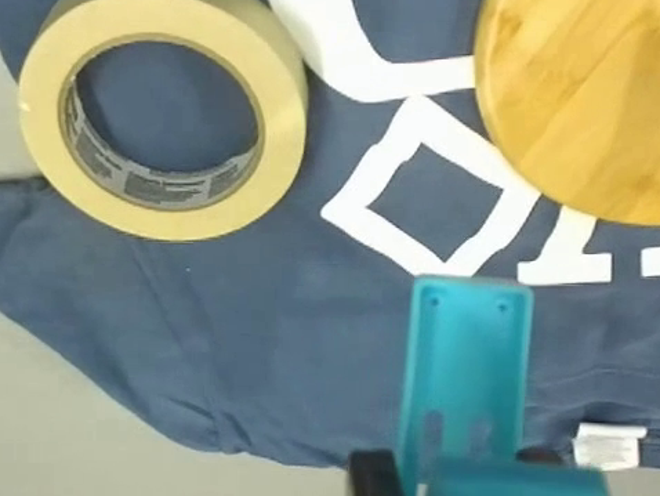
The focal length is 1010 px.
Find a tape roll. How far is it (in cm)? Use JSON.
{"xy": [145, 0], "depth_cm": 36.1}
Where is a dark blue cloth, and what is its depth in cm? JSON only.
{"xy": [238, 332], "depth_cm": 51.7}
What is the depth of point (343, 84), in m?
0.403
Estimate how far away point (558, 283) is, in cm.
46.8
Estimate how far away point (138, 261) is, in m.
0.486
